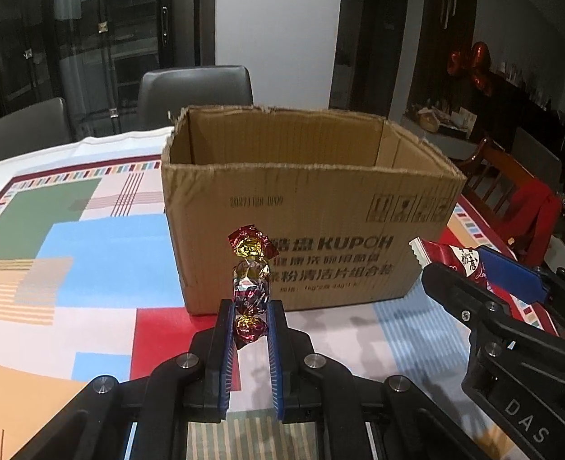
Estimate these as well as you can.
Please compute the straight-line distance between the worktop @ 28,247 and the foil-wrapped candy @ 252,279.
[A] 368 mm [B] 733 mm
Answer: [A] 368 mm
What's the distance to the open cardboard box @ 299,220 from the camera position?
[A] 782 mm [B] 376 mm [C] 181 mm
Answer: [C] 181 mm
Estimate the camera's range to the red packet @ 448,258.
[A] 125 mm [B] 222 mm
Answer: [A] 125 mm
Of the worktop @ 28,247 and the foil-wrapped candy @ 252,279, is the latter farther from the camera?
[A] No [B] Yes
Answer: [A] No
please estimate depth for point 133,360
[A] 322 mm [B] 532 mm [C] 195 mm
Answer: [C] 195 mm
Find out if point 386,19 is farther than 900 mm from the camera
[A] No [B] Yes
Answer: [B] Yes
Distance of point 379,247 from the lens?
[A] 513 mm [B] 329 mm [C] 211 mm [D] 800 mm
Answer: [C] 211 mm
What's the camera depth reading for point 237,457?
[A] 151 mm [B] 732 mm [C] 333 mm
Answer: [A] 151 mm
